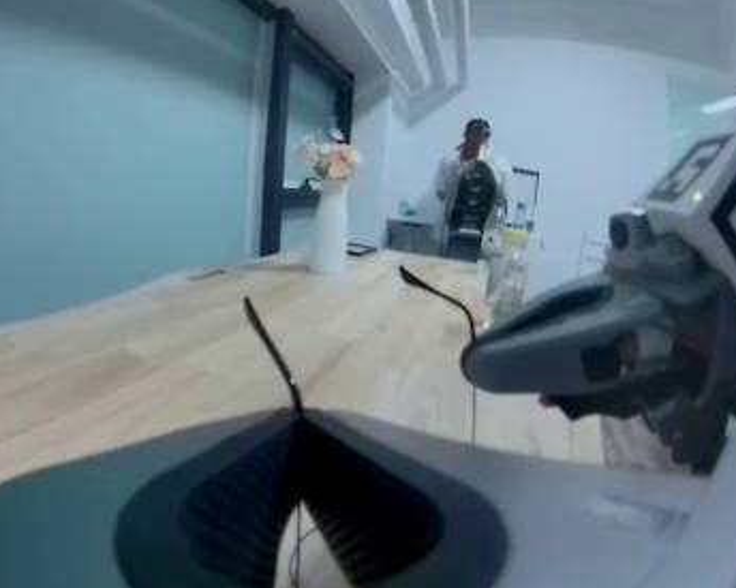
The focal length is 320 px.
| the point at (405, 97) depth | 8.6 feet. |
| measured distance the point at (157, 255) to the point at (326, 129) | 4.8 feet. |
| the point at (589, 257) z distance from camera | 9.4 feet. |
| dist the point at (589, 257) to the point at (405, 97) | 7.3 feet. |
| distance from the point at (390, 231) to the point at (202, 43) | 6.7 feet. |
